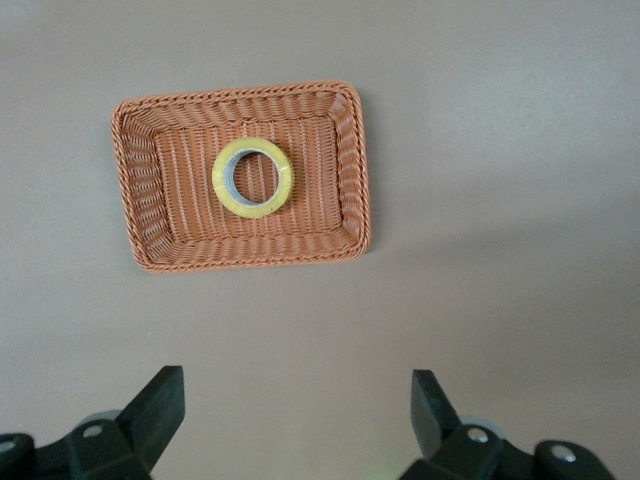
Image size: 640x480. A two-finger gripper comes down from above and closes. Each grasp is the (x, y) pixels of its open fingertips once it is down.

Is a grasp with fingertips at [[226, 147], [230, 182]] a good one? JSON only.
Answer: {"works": false, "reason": "finger_hits_object"}

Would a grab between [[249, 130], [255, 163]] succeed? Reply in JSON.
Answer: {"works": true}

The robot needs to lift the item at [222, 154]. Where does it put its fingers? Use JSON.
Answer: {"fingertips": [[253, 223], [255, 194]]}

